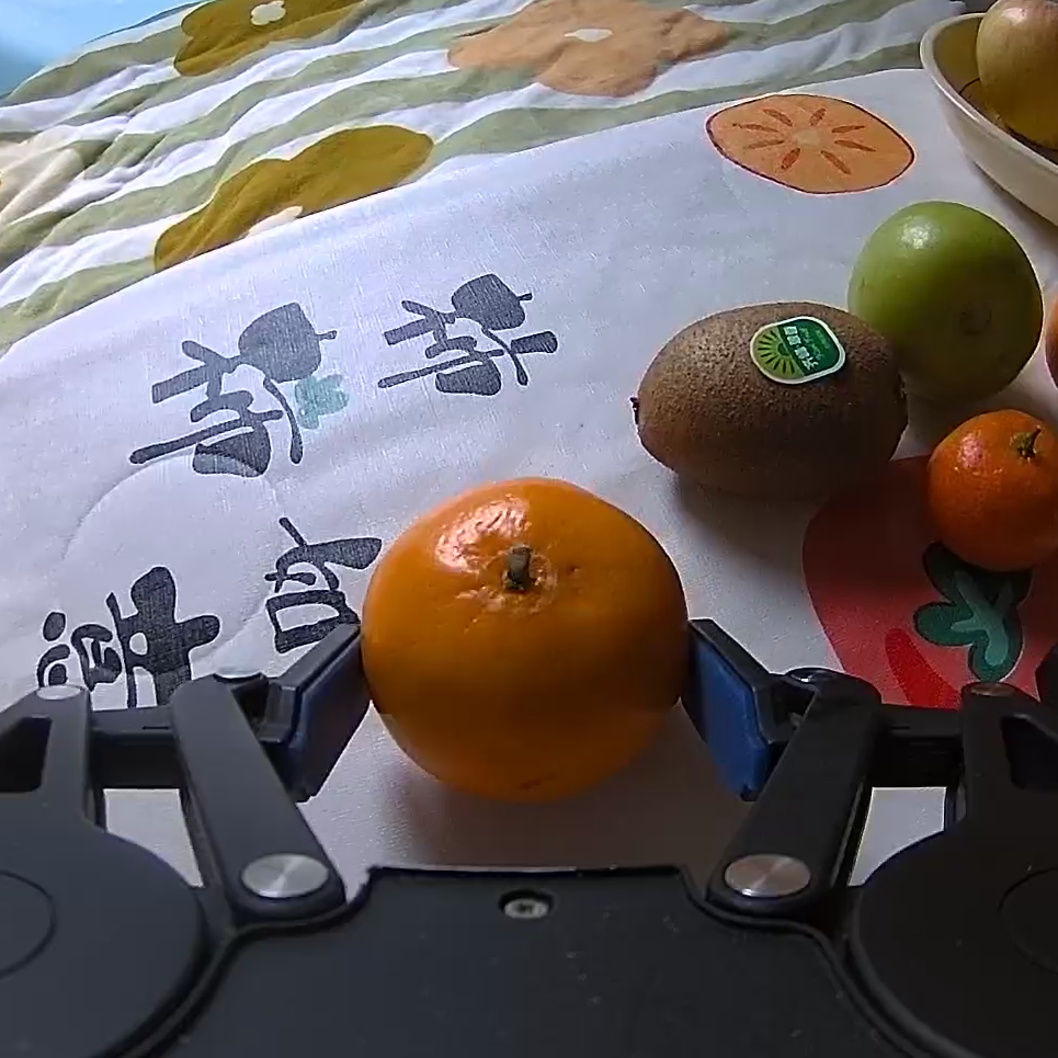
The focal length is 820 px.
The green apple located at [945, 281] stays put; if you carried the kiwi located at [738, 430] there, would you move it right or left across the image?
right
The kiwi located at [738, 430] wider than 7 cm? Reply YES or NO.
NO
